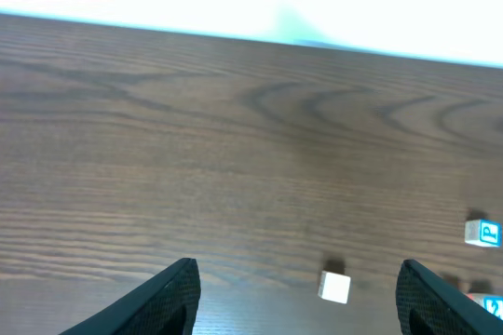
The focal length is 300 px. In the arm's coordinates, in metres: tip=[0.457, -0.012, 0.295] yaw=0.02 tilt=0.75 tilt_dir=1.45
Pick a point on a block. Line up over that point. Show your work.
Block: at (482, 229)
Going straight down, the gripper lands at: (262, 260)
Gap right in the image: about 0.287 m
Gap up in the image: about 0.039 m
Image right, in the arm's axes = (cos(yaw), sin(yaw)) = (cos(0.02), sin(0.02)) = (1.000, 0.020)
Image up, in the arm's axes = (-sin(yaw), cos(yaw)) = (-0.020, 1.000)
Move = gap right * image right + gap up * image up = 0.287 * (1.000, 0.020) + 0.039 * (-0.020, 1.000) = (0.286, 0.045) m
Target = tip + move = (0.457, -0.012) + (0.286, 0.045) = (0.743, 0.033) m
Length of the move = sqrt(0.286^2 + 0.045^2) = 0.290 m
Lined up to begin with (within 0.02 m)? 0.290 >= 0.02, so no
